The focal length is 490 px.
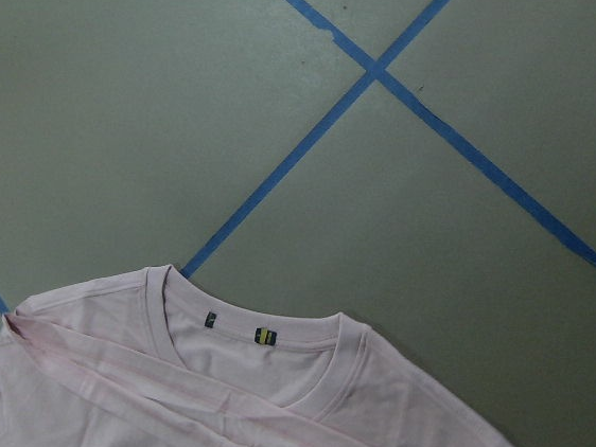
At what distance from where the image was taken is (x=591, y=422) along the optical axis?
0.308 meters

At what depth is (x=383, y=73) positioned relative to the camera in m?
0.380

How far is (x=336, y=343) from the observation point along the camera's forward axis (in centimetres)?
36.7

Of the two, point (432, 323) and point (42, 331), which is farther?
point (42, 331)

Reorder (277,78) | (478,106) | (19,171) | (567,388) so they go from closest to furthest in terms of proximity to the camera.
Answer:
(567,388), (478,106), (277,78), (19,171)

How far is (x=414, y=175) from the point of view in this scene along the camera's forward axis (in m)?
0.363

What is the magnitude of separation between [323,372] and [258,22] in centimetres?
29.4

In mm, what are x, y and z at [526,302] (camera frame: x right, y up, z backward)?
(154, -53, -328)

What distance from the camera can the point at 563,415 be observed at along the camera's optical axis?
313 mm

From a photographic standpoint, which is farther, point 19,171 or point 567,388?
point 19,171

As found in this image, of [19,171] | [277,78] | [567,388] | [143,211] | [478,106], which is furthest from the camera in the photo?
[19,171]

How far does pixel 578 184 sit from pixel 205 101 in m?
0.300

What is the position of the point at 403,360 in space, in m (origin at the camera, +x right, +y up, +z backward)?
(0.075, -0.098, -0.349)

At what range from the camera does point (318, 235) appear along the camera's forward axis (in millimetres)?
382

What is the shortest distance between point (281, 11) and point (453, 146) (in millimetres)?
187

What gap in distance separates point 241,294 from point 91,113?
9.16 inches

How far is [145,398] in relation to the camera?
1.353ft

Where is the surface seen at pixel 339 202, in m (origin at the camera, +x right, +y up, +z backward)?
(0.032, 0.016, -0.379)

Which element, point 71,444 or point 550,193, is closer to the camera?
point 550,193

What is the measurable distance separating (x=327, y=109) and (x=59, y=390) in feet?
1.117

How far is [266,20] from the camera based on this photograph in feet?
1.373

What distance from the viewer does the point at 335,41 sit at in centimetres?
39.6

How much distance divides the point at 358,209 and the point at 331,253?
0.040 meters
